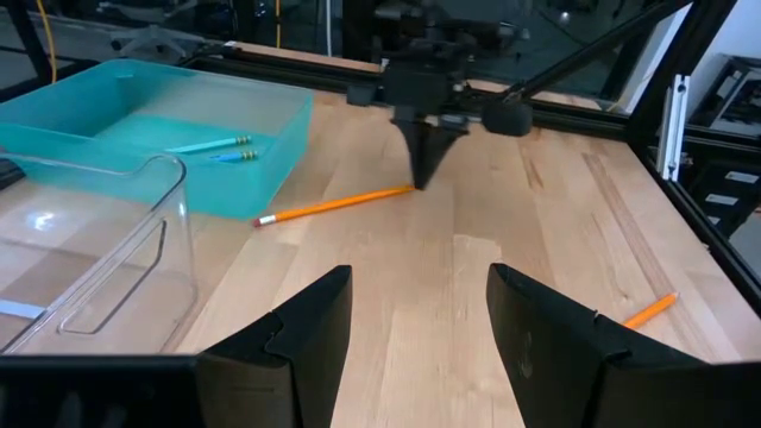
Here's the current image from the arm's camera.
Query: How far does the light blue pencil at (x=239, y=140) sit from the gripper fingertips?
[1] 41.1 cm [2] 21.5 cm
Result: [1] 41.1 cm
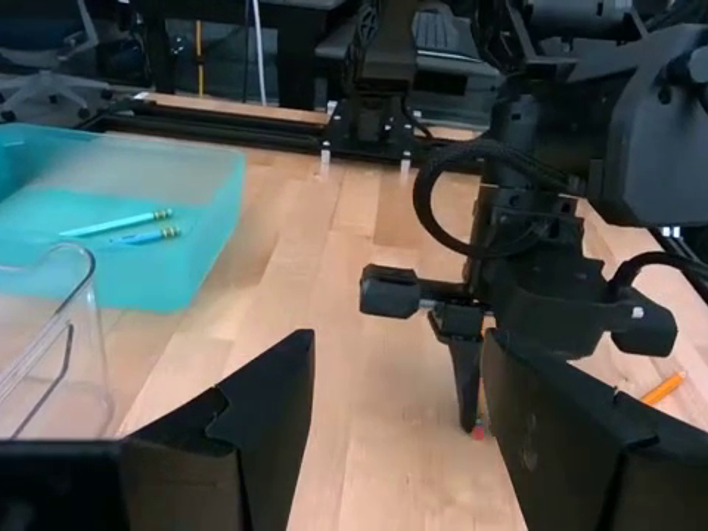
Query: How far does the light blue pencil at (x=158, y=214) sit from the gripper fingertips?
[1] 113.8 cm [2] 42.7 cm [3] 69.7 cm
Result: [2] 42.7 cm
